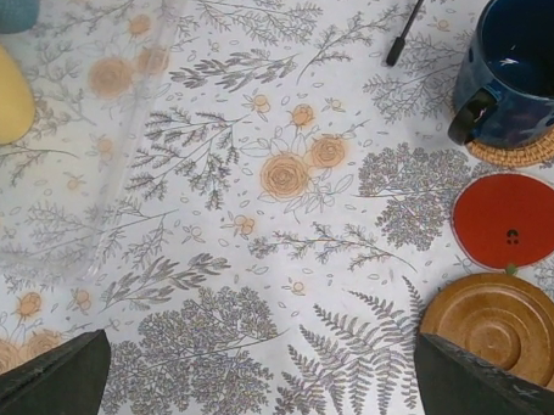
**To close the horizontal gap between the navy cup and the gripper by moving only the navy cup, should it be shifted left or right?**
Left.

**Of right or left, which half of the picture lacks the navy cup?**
Left.

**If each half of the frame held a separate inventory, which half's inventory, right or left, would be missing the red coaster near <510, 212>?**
Left.

